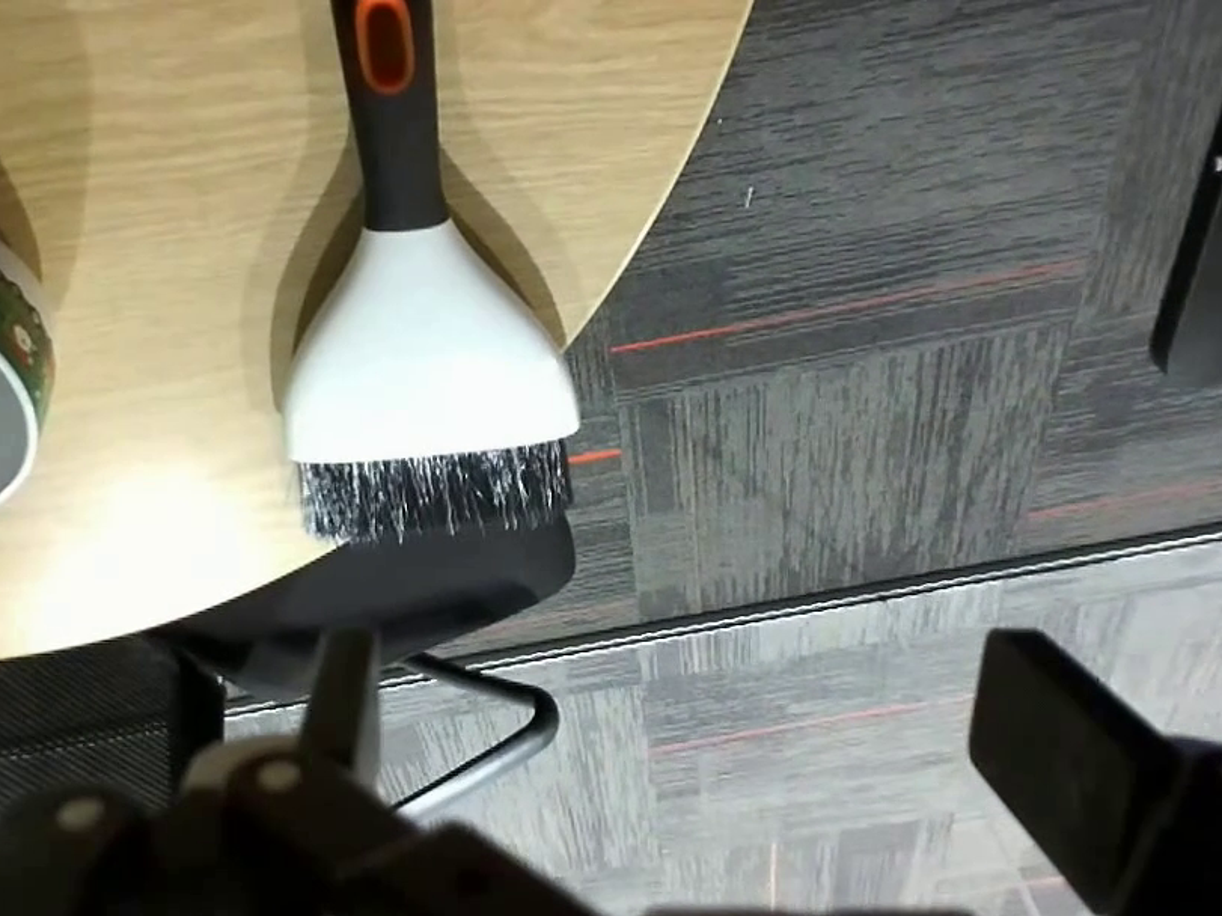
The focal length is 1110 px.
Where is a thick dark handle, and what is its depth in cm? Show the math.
Location: (400, 148)
Opposite edges: (352, 117), (436, 110)
Span in pixels = √((436 − 352)² + (117 − 110)²) = 84 px
Physical span ≈ 3.3 cm
Depth = focal length × physical span ÷ span in pixels = 1110 × 3.3 ÷ 84 = 43.6 cm
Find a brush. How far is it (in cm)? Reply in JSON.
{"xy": [433, 396], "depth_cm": 52.4}
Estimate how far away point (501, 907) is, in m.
0.09
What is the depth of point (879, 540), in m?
1.79
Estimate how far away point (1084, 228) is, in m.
1.40
